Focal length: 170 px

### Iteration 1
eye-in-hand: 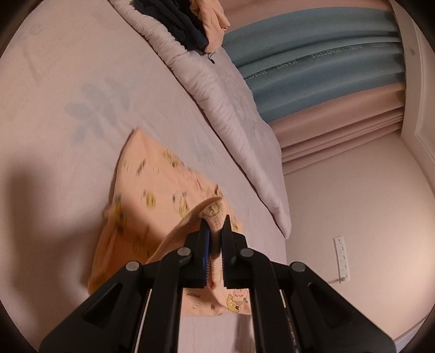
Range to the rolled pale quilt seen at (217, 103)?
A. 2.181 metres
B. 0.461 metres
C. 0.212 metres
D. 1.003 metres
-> B.
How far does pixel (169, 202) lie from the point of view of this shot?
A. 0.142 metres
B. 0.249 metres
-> B.
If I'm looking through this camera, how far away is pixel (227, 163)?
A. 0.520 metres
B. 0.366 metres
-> A.
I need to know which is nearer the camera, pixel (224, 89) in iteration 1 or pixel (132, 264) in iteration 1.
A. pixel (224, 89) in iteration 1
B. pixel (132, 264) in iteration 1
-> B.
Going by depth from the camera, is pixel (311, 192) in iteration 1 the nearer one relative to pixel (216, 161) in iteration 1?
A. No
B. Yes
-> A.

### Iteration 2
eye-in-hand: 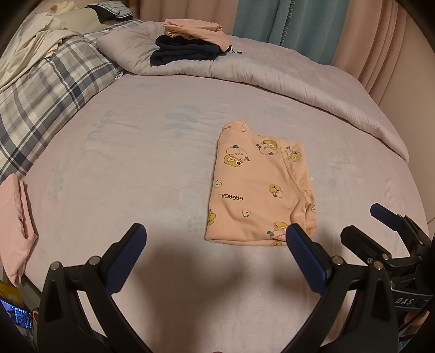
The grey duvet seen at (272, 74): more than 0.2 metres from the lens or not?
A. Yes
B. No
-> A.
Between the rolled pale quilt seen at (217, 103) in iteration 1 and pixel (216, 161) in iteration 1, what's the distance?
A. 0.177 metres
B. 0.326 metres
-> A.
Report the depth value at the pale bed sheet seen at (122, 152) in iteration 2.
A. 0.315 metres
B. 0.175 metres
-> A.
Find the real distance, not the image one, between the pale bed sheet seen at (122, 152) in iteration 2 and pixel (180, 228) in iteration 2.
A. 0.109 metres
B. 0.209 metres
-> B.
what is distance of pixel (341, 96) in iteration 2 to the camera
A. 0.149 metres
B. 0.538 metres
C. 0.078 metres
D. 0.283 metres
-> B.
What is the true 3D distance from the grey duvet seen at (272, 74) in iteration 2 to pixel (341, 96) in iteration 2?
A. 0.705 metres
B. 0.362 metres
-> B.
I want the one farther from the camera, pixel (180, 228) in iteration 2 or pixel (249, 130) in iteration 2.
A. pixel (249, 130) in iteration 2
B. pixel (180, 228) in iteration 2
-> A.
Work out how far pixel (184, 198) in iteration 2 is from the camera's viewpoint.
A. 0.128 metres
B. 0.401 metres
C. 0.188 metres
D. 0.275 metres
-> D.
